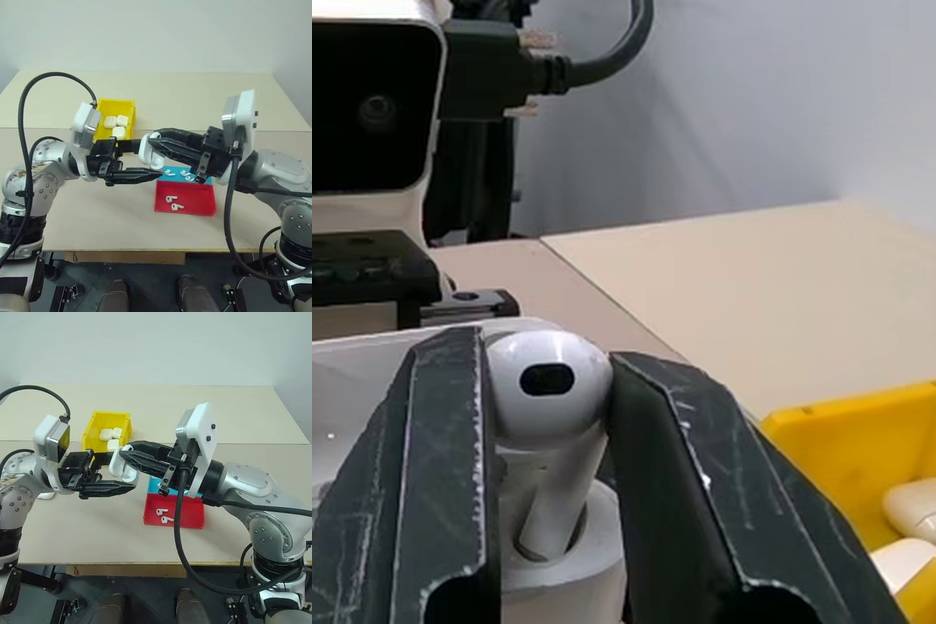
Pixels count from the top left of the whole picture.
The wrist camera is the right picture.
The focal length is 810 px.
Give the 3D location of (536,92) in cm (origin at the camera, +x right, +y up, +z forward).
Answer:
(-2.1, 5.1, 18.7)

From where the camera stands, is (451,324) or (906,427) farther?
(906,427)

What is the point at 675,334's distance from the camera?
637 mm

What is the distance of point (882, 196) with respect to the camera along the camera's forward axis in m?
0.90

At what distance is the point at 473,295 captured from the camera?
183mm

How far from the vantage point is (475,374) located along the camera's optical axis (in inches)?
3.13

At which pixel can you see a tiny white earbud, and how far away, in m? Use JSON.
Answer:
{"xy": [548, 390], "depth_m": 0.091}

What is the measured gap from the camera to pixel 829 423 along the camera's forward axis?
1.377 feet

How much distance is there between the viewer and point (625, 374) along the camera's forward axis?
0.300 feet

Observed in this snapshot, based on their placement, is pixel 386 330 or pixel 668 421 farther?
pixel 386 330

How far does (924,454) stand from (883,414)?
2.05 inches

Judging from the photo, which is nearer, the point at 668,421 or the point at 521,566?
the point at 668,421

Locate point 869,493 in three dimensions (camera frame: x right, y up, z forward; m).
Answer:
(0.130, -0.098, 0.456)

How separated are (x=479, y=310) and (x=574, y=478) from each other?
0.08m

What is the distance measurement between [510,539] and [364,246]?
8.3 cm

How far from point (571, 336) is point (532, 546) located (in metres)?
0.03

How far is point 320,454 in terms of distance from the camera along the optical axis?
0.369 feet

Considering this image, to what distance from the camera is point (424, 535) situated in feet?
0.19
